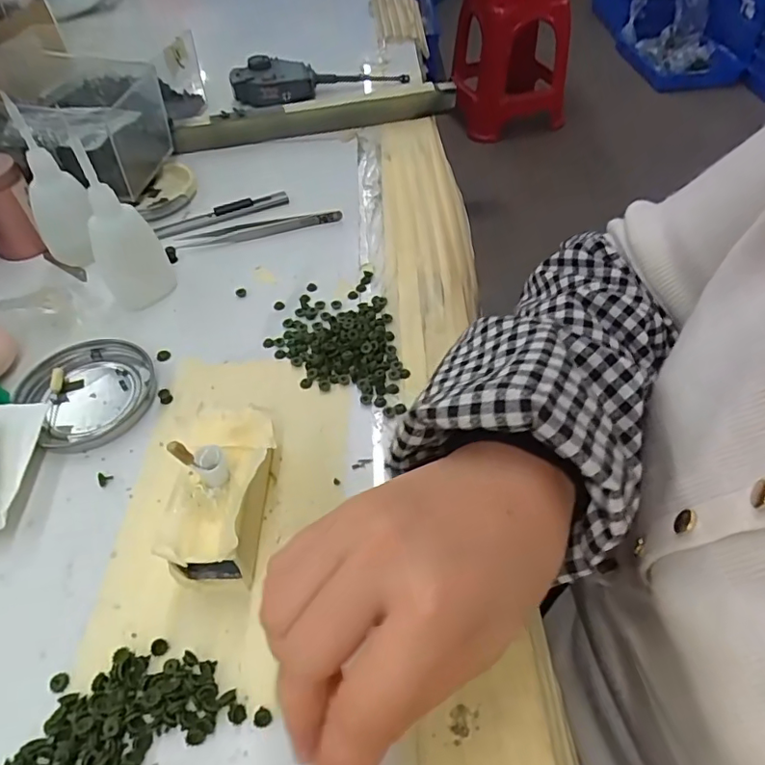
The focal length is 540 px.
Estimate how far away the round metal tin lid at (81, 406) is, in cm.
32.5
